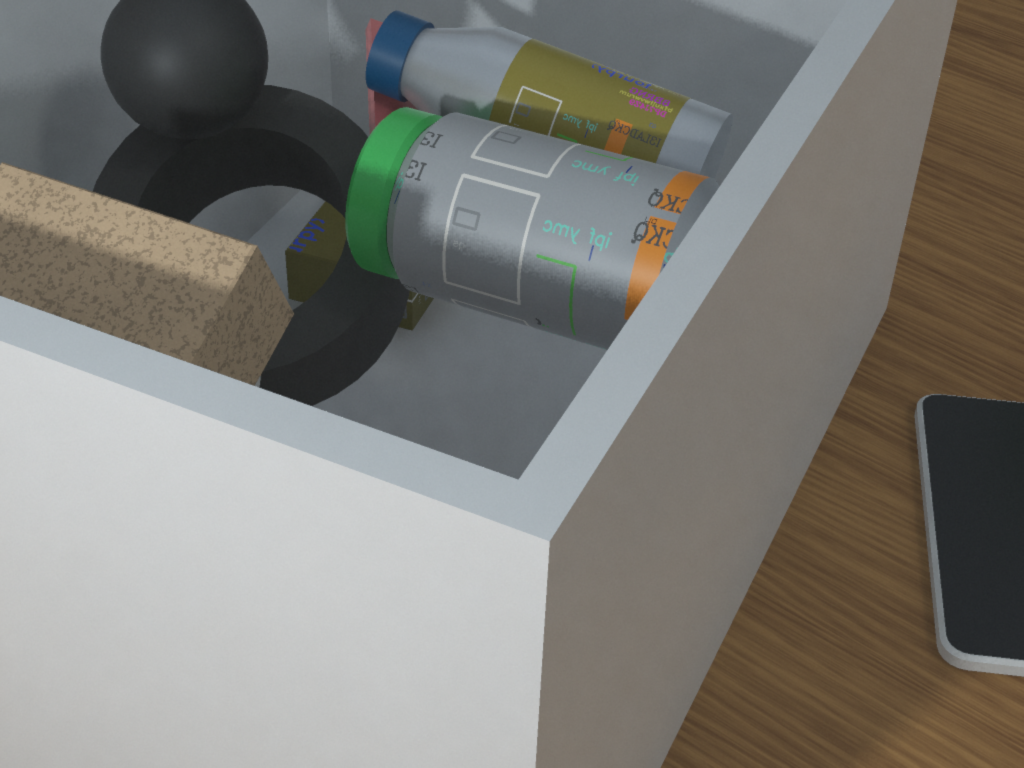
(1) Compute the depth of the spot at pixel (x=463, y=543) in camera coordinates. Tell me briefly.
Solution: 0.343 metres, roughly.
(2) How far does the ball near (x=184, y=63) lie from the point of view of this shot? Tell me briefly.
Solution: The depth is 0.532 metres.
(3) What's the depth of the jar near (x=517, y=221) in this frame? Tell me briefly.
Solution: That's 0.495 metres.
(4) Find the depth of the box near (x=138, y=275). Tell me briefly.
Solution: That's 0.427 metres.
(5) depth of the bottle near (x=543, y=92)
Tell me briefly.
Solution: It's 0.551 metres away.
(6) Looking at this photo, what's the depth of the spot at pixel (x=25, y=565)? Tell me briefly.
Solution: About 0.429 metres from the camera.
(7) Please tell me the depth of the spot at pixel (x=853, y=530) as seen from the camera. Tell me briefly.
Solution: The depth is 0.641 metres.
